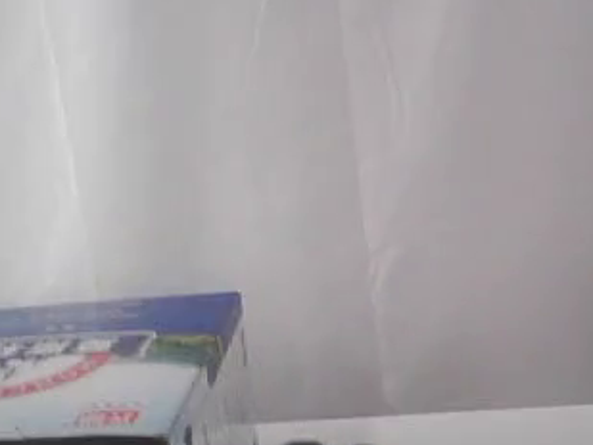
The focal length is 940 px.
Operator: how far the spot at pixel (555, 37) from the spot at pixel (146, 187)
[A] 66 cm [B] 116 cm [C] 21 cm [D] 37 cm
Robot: D
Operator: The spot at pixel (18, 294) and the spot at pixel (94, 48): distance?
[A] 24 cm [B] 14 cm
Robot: A
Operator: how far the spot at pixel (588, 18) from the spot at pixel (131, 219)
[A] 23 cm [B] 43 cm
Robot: B
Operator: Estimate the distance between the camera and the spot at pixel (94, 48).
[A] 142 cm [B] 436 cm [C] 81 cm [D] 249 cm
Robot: C
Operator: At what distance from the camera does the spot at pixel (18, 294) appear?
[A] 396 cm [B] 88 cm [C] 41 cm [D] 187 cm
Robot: B
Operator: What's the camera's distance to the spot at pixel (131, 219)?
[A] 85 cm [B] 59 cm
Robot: A
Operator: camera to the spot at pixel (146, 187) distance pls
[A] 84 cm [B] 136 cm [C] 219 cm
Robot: A
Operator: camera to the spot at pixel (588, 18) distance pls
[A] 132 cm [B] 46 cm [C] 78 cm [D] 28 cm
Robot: C
